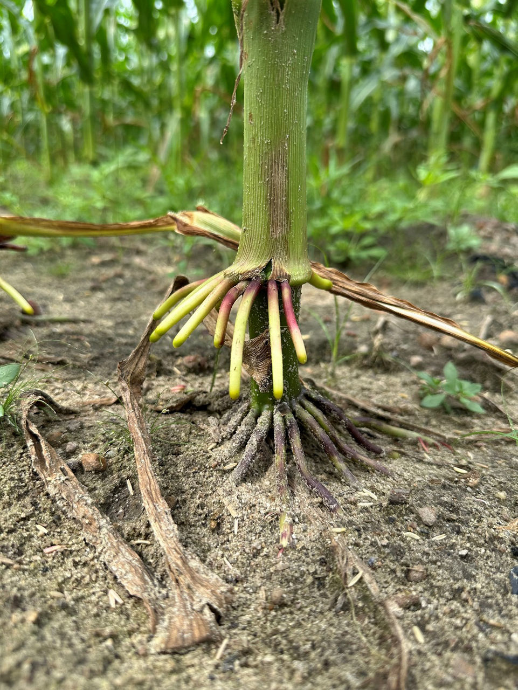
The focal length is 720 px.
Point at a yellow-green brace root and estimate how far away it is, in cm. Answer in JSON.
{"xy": [241, 336], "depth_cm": 25.2}
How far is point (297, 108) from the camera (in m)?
0.266
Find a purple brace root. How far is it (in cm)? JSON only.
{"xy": [303, 465], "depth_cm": 28.4}
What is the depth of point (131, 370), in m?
0.305
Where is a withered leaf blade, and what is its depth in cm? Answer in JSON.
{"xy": [179, 563], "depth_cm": 24.5}
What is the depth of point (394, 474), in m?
0.295
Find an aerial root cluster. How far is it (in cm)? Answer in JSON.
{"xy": [224, 302], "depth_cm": 25.8}
